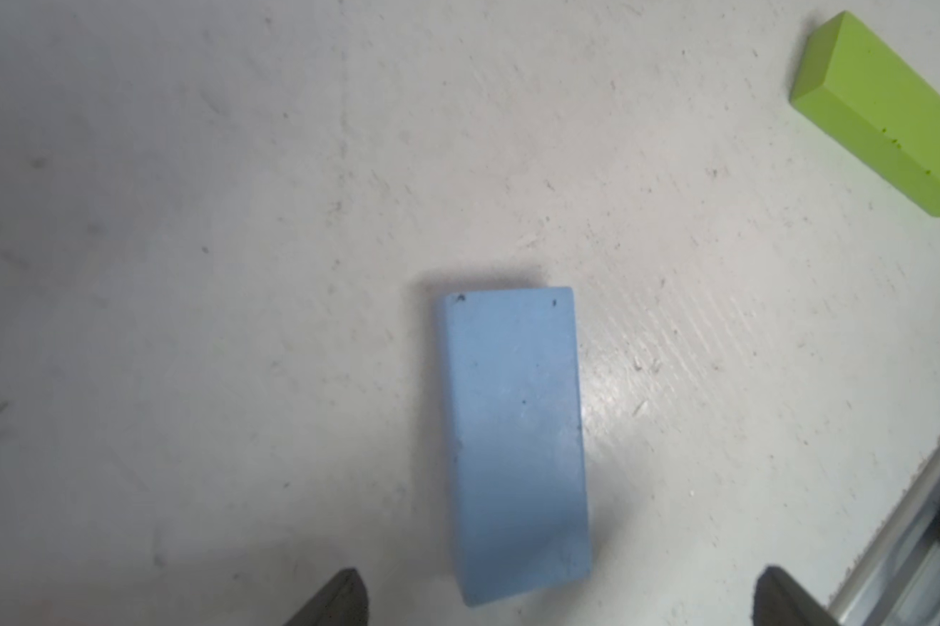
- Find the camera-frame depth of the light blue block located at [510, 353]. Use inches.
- Approx. 3.8in.
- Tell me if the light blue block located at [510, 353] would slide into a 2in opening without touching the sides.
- Yes.
